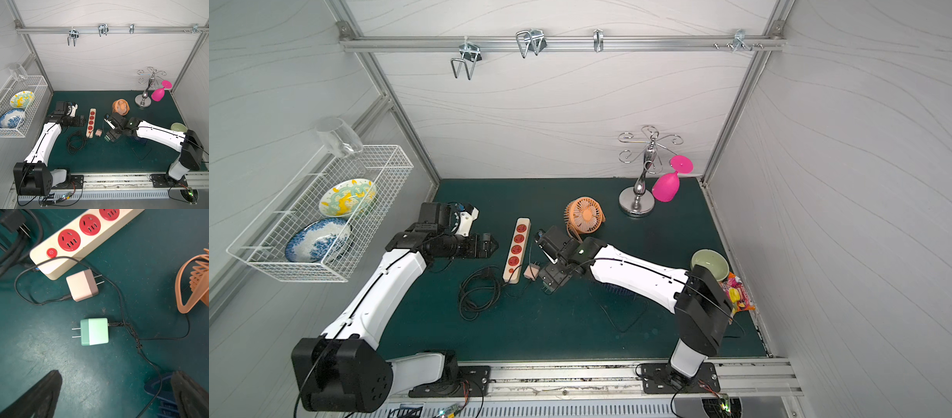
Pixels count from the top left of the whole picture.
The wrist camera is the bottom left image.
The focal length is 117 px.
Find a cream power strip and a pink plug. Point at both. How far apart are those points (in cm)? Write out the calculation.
Cream power strip: at (88, 230), depth ≈ 20.9 cm
Pink plug: at (82, 286), depth ≈ 19.7 cm
Offset across the image ≈ 9.5 cm
Depth offset = 20.9 - 19.7 = 1.2 cm
Total distance = √(offset across the image² + depth offset²) = √(9.5² + 1.2²) = 9.6 cm
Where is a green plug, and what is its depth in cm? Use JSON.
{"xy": [94, 331], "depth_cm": 19.6}
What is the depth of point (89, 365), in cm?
21.8
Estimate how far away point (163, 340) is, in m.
0.24
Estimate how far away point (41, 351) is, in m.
0.21
